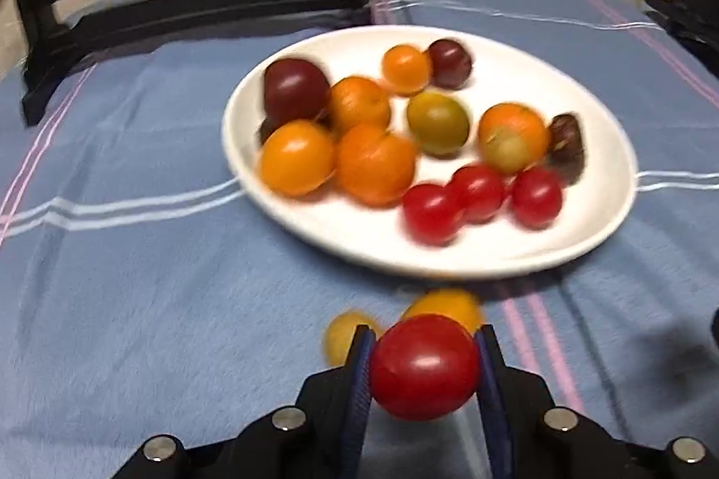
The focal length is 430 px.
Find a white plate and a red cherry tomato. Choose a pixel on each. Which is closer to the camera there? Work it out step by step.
White plate: pixel (500, 82), depth ≈ 32.8 cm
Red cherry tomato: pixel (427, 361), depth ≈ 10.1 cm
Comparison: 10.1 < 32.8
Answer: red cherry tomato
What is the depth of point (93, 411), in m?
0.14
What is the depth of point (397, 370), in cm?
10.1
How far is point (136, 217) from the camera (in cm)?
20.9
